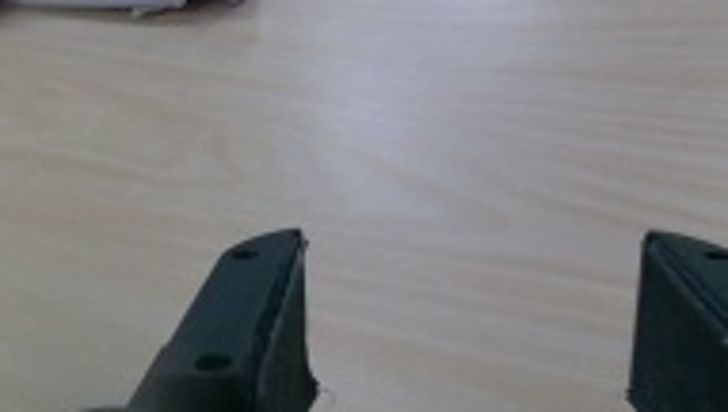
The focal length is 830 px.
Let me check the distance from pixel [508, 101] to pixel [146, 5]. Report lengths in centimetres.
~20.0 centimeters
Depth to pixel [230, 238], please. Report lengths in centimetres.
~26.7 centimeters
Tell me if pixel [684, 66] is nearer to the camera than 40 centimeters. Answer yes or no.
yes
Which one is more distant from the lens: pixel [344, 223] or pixel [402, 394]?
pixel [344, 223]
What's nearer the camera in this picture, pixel [146, 5] or pixel [524, 253]?
pixel [524, 253]
how far between pixel [684, 66] and pixel [230, 238]
Report lengths in centimetres.
~16.9 centimeters
In three-dimensional space, how far apart are pixel [524, 253] and pixel [344, 223] (centimetres)?
~5.8 centimeters
Could you check if pixel [508, 101] is closer to the camera than 20 centimeters? Answer yes or no.
no
